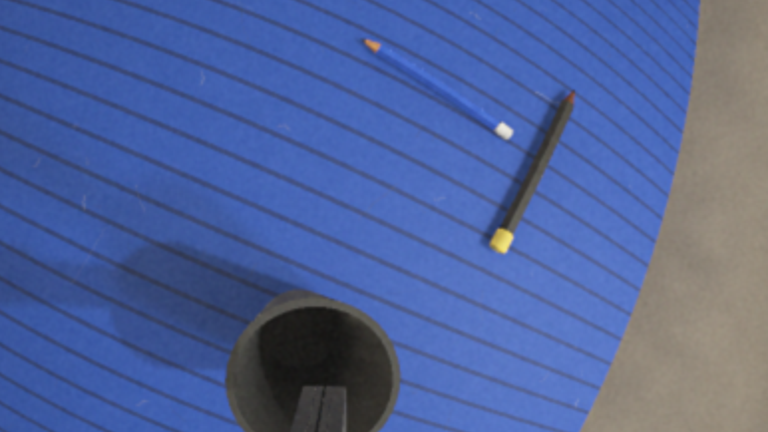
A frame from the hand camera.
1. Measure the gap from the fingertips to the pencil near x=534, y=176.
195 mm
2. Advance the TCP 300 mm along its approach direction: would it remain short of the pencil near x=438, y=88?
Nope
3. Is the gripper lined up with the cup to within 20 mm?
Nope
4. Tell me whether the pencil near x=438, y=88 is left or right of the end effector.
Right
5. What is the separation between the fingertips and the spot at x=438, y=132?
179 mm
6. how much sideways and how much vertical for the gripper to target the spot at x=683, y=48
Right: 290 mm and up: 201 mm
7. How far must you still advance to be level with the cup?
112 mm
